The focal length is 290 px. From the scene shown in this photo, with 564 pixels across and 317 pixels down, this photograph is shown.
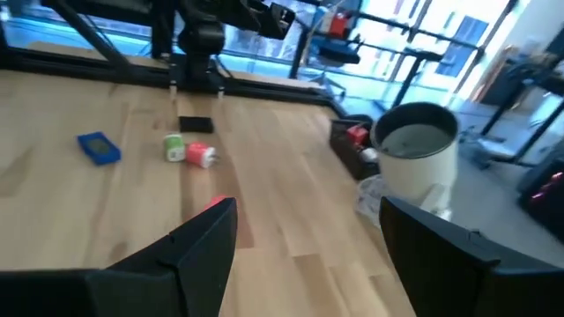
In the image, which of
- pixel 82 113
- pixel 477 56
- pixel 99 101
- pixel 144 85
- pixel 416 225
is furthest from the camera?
pixel 477 56

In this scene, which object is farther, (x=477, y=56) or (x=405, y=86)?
(x=477, y=56)

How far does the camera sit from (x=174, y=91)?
0.625m

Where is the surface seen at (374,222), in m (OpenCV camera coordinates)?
(0.136, 0.100, 0.447)

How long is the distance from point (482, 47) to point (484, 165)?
2.406m

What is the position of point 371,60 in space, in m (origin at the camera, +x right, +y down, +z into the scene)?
(1.143, -1.340, 3.881)

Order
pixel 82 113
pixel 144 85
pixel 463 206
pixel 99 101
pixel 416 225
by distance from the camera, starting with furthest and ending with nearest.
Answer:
1. pixel 463 206
2. pixel 144 85
3. pixel 99 101
4. pixel 82 113
5. pixel 416 225

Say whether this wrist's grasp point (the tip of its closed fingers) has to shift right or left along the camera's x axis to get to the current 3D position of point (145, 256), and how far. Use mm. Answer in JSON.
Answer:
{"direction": "left", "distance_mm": 42}

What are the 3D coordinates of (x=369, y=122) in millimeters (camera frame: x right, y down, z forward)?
(202, -88, 703)

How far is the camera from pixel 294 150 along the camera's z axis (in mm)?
577

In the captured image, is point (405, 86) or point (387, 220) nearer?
point (387, 220)

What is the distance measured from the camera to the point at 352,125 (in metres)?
0.629

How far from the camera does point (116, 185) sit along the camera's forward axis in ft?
1.244

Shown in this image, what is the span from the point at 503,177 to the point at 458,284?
11.479 feet

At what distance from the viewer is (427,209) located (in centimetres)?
39.8

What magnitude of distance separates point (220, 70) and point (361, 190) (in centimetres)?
49.9

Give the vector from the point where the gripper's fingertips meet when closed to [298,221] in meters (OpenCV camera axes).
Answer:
(0.005, 0.073, 0.305)

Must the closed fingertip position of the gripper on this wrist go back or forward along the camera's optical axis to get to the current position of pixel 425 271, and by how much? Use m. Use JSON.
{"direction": "back", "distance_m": 0.031}

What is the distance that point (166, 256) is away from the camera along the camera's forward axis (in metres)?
0.062

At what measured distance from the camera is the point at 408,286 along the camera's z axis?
0.288 feet

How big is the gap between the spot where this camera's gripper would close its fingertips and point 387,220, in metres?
0.026

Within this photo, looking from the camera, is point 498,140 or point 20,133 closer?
point 20,133

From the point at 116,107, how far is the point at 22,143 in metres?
0.161

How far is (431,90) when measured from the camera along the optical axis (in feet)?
14.509

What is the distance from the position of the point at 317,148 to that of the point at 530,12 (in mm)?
4712

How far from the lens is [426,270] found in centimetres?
7.8

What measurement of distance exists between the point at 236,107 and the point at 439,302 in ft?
2.042
